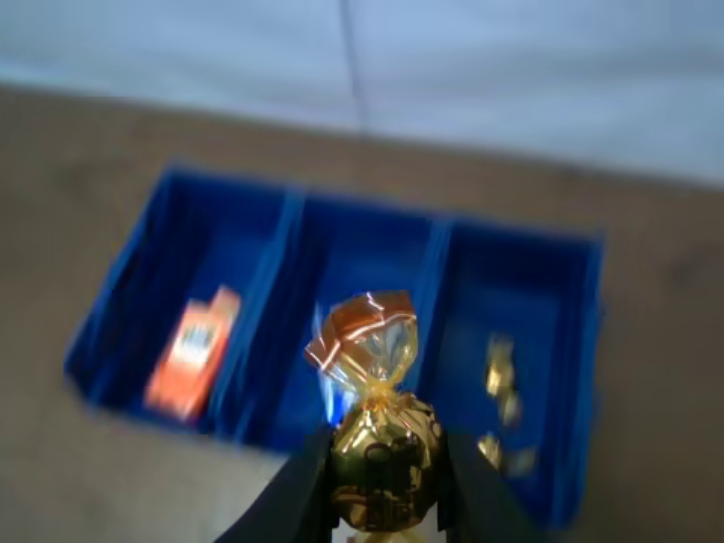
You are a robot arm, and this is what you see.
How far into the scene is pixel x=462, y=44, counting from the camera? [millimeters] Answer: 325 millimeters
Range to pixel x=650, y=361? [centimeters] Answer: 33.6 centimeters
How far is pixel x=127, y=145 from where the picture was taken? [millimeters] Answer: 486 millimeters
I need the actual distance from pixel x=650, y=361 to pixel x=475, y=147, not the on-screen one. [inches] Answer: 8.7 inches
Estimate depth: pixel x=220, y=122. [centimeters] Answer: 48.5 centimeters
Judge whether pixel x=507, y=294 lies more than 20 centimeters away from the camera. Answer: yep
